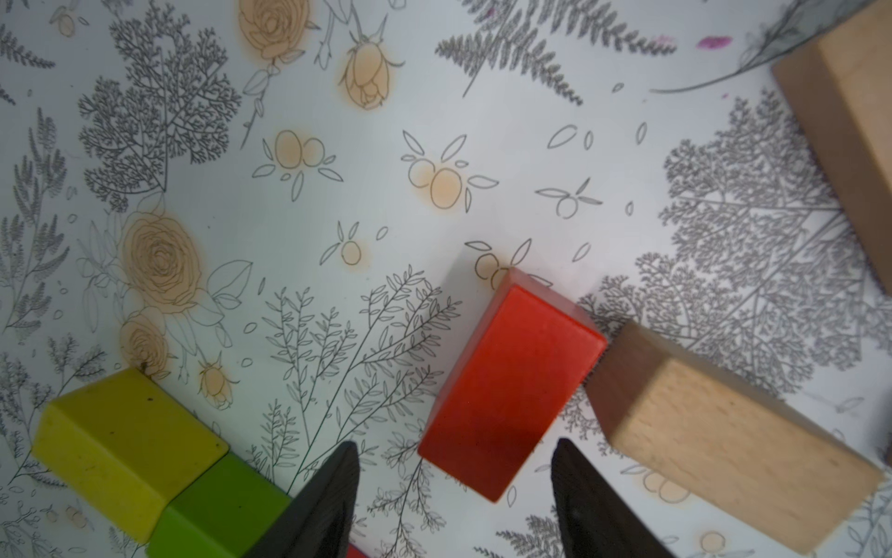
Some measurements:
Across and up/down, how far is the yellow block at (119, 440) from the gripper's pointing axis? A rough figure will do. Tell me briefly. You'd move 13 centimetres to the left and 2 centimetres down.
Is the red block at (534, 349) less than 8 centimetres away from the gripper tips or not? yes
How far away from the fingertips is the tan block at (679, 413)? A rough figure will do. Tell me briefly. Distance is 6 centimetres.
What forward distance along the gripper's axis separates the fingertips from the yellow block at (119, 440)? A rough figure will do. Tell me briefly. Looks like 2 centimetres.
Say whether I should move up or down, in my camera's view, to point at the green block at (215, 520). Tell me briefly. Shift down.
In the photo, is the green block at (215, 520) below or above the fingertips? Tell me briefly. In the photo, the green block at (215, 520) is below the fingertips.
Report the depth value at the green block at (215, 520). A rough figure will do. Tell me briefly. 12 centimetres.
